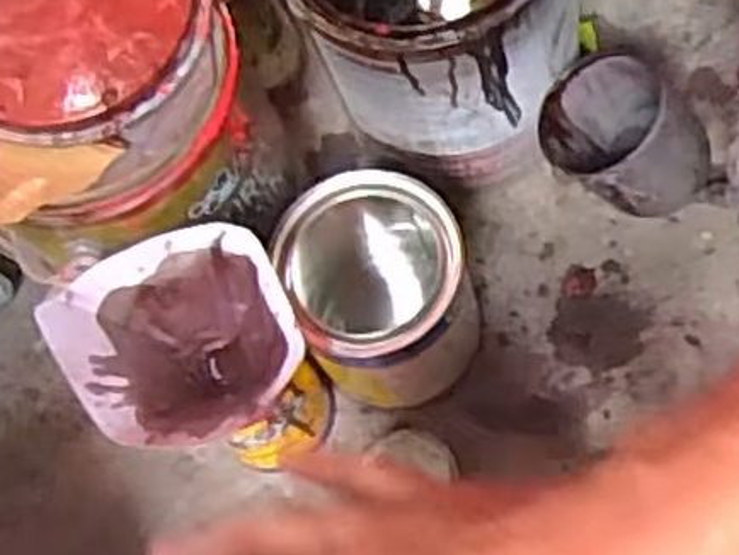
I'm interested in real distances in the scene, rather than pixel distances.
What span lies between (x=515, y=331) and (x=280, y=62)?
0.24 m

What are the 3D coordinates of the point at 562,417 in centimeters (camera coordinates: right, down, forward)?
(11.7, 8.5, 70.2)

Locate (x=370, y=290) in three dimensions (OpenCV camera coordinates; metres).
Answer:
(0.001, 0.008, 0.722)

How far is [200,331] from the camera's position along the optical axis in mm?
617

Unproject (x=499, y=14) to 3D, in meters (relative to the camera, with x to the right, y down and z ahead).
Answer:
(0.065, -0.131, 0.568)

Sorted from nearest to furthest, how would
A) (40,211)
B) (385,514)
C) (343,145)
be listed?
(385,514)
(40,211)
(343,145)

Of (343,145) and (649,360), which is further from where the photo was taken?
(343,145)

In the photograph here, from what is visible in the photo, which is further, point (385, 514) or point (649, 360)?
point (649, 360)

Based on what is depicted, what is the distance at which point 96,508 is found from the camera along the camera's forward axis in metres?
0.72

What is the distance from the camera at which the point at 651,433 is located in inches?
27.50

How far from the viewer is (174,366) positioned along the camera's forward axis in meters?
0.60

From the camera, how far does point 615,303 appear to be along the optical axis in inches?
28.40

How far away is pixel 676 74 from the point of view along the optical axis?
0.76 meters

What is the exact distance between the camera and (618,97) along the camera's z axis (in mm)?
694

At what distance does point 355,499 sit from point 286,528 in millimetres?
28

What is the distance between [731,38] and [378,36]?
30.6 centimetres

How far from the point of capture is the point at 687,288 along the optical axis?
719 millimetres

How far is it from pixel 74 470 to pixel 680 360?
37.6cm

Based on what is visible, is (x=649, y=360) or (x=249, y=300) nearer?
(x=249, y=300)

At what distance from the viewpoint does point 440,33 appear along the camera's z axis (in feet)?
1.89

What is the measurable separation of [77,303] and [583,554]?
0.34 m

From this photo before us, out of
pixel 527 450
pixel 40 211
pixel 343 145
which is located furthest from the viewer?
pixel 343 145

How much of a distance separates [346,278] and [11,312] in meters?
0.22
